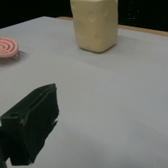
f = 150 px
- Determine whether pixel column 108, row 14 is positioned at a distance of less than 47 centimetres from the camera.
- Yep.
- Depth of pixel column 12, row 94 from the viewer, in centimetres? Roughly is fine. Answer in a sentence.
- The camera is separated from pixel column 12, row 94 by 27 centimetres.
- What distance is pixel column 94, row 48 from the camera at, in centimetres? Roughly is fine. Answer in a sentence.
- From the viewpoint of this photo, pixel column 94, row 48 is 34 centimetres away.
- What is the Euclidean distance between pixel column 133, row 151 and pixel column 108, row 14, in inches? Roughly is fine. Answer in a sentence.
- A straight line from pixel column 133, row 151 to pixel column 108, row 14 would be 10 inches long.
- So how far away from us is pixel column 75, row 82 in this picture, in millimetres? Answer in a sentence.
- In camera coordinates, pixel column 75, row 82 has a depth of 270 millimetres.
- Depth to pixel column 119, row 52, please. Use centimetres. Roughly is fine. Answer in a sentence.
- Pixel column 119, row 52 is at a depth of 34 centimetres.
